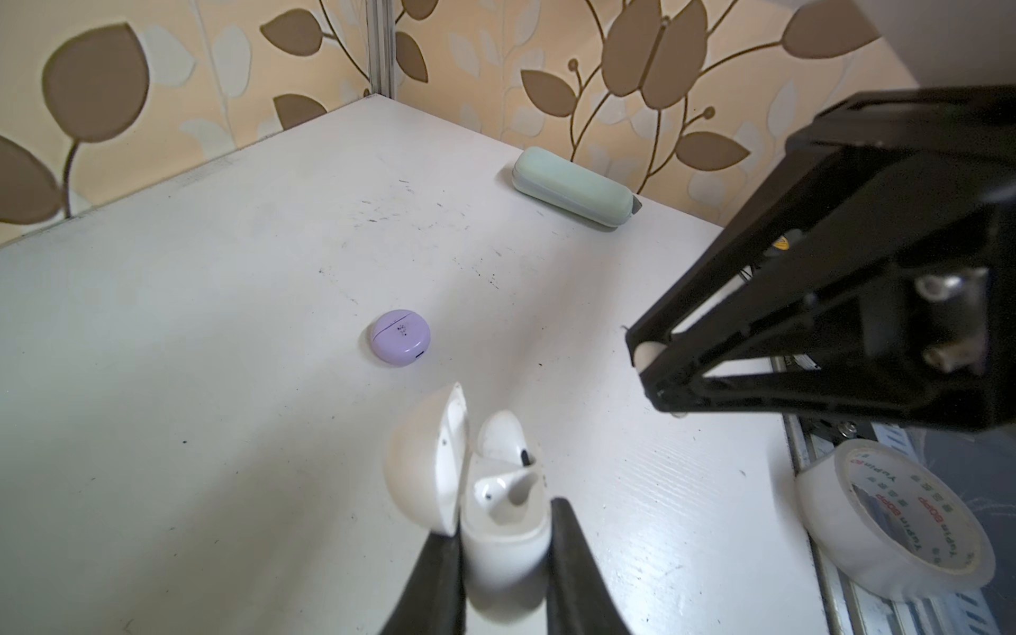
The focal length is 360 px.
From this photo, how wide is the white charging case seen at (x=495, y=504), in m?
0.045m
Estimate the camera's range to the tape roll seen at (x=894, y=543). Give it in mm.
237mm
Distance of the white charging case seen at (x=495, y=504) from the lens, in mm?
83mm
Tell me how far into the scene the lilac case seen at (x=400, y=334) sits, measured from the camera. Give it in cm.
30.0cm
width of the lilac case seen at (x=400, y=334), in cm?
4.8cm
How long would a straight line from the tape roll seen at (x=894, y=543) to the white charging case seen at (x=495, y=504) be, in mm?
322mm
